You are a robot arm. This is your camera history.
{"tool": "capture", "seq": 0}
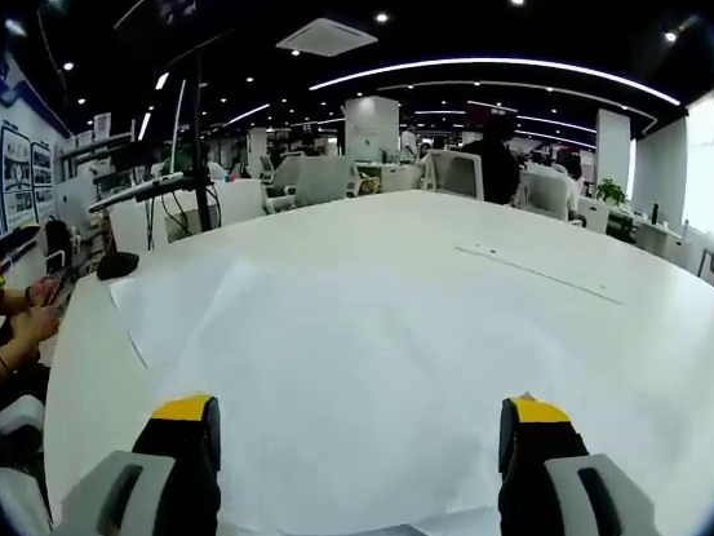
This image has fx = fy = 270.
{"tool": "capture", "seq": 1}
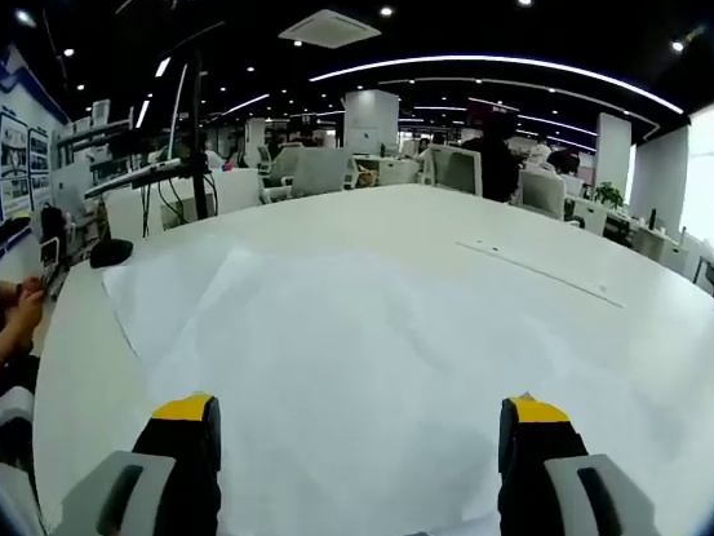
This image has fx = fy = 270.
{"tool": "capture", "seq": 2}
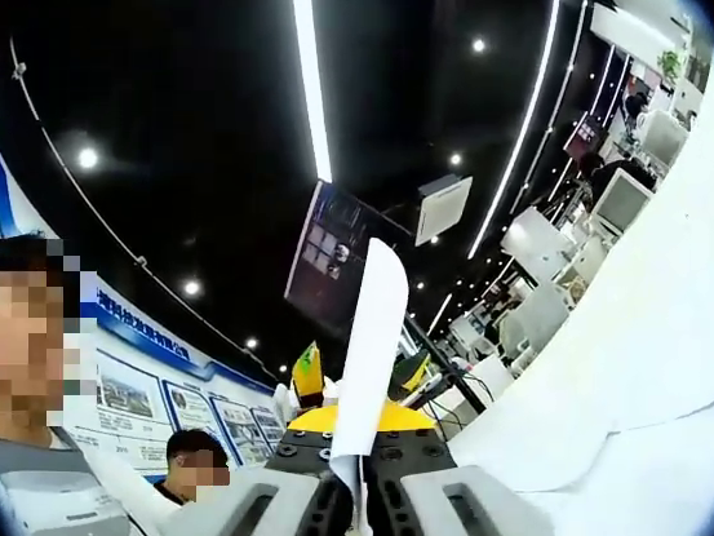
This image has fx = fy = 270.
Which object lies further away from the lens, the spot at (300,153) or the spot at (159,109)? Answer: the spot at (300,153)
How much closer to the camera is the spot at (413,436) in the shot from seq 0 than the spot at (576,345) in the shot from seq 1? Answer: 0.052 m
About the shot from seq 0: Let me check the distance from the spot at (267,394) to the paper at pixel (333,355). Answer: 0.058 m
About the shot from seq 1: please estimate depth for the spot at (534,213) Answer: 0.732 m
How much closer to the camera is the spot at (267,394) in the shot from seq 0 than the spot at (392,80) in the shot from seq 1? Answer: 4.352 m
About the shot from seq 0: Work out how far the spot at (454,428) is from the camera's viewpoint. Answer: 0.130 m
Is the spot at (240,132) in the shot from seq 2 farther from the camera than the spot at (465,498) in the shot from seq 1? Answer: yes
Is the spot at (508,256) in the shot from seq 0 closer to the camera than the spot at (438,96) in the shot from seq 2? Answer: yes
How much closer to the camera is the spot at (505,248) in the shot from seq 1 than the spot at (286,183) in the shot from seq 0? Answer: 2.441 m
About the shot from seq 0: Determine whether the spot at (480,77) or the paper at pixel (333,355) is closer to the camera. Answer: the paper at pixel (333,355)
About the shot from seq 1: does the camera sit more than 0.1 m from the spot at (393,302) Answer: yes
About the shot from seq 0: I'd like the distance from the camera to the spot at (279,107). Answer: 4.632 m
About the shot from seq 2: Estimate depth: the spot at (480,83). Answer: 2.600 m
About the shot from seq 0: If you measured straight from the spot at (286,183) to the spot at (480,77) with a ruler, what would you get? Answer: 4.150 m
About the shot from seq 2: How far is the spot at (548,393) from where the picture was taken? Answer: 0.300 m
